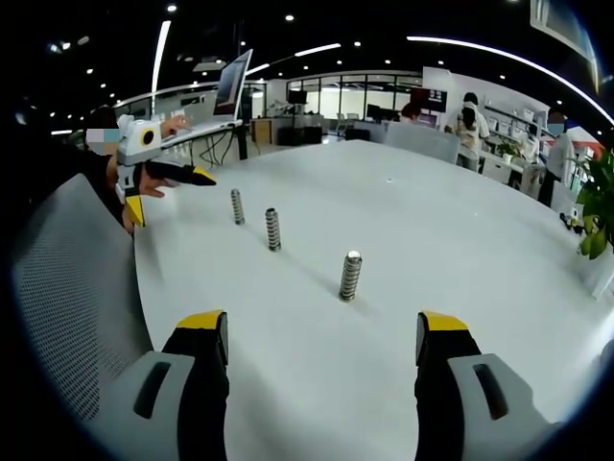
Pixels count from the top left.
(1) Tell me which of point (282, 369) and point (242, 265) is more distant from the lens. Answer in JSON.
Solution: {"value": "point (242, 265)"}
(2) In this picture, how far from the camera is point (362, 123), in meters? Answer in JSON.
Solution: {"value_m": 4.34}
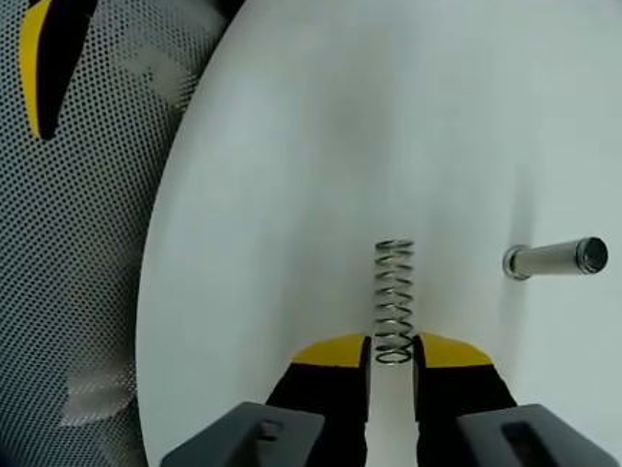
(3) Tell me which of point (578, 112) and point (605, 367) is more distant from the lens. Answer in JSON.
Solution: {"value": "point (578, 112)"}
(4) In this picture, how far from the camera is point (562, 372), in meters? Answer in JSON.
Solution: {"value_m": 0.10}
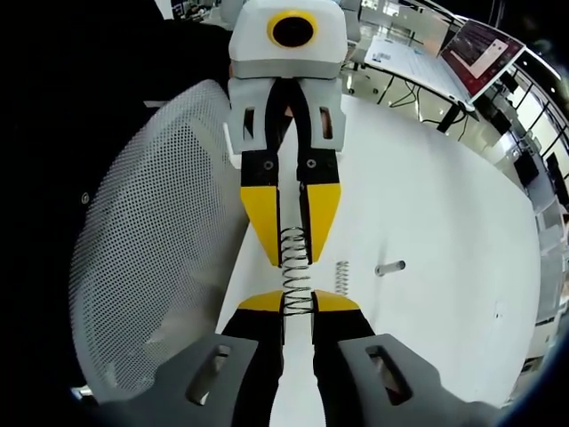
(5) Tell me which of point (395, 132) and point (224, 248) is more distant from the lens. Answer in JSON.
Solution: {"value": "point (395, 132)"}
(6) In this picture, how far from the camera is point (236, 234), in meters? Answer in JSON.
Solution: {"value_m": 0.28}
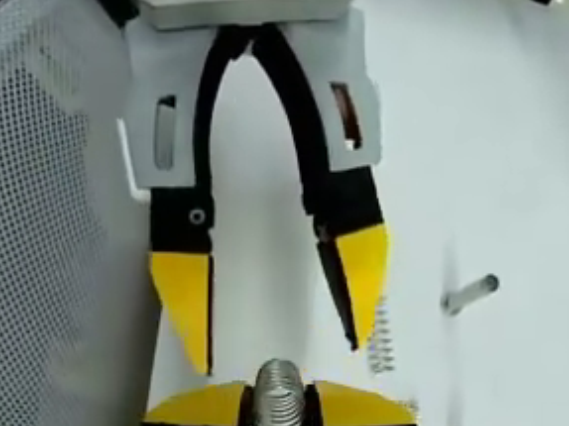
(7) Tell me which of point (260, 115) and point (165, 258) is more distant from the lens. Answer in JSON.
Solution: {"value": "point (260, 115)"}
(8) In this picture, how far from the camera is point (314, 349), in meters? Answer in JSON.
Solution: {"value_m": 0.26}
